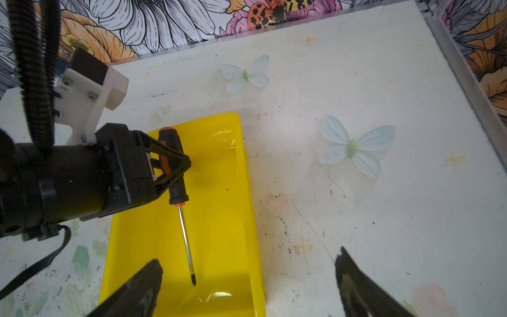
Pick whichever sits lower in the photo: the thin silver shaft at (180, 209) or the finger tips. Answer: the finger tips
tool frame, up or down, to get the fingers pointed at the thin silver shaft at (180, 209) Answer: down
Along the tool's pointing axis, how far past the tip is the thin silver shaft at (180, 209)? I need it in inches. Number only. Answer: 4.9
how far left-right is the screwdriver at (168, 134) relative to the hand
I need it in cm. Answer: left by 10.2
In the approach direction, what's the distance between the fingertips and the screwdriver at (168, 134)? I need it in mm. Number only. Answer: 161
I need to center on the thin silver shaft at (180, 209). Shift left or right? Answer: left
